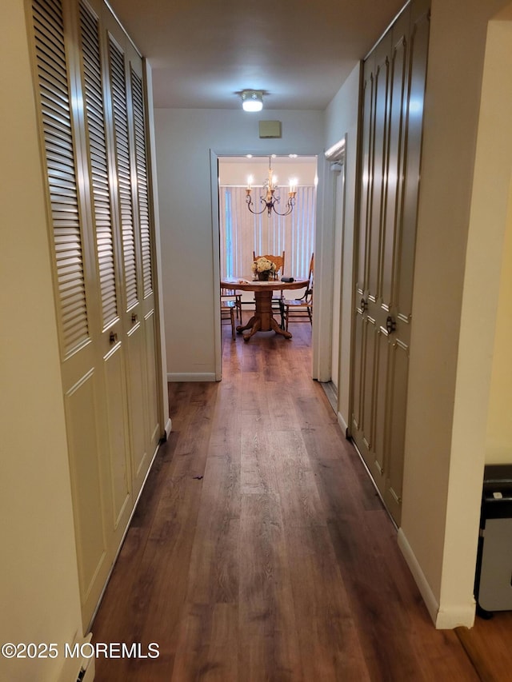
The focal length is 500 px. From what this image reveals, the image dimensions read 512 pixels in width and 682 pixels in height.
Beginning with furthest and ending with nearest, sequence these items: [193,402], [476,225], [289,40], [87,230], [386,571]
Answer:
1. [193,402]
2. [289,40]
3. [386,571]
4. [87,230]
5. [476,225]

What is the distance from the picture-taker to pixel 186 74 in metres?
3.24

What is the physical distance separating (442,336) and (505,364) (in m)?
0.30

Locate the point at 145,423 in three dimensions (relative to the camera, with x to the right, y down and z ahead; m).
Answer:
(-0.64, 0.48, 2.90)

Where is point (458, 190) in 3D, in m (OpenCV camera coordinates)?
(0.66, -0.49, 1.63)

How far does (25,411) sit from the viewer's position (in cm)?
122

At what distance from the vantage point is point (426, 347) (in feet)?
6.42

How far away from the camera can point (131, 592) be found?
204cm

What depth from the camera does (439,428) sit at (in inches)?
71.9

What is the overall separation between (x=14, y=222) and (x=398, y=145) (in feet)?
5.87

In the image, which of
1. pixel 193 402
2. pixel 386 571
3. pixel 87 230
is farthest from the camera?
pixel 193 402

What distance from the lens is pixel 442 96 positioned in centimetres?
177

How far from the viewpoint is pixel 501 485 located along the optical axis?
1845 millimetres

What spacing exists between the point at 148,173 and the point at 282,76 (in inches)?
42.9

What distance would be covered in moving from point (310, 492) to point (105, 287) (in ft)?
5.27

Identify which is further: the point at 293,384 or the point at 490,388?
the point at 293,384

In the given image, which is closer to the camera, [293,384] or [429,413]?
[429,413]

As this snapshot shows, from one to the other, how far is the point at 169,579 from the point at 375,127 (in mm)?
2485

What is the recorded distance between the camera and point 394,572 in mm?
2146

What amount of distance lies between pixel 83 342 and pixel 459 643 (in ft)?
5.60

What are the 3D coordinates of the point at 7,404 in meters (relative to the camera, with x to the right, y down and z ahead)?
(-0.56, 0.14, 1.13)

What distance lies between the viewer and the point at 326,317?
15.3 feet

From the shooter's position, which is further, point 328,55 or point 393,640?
point 328,55
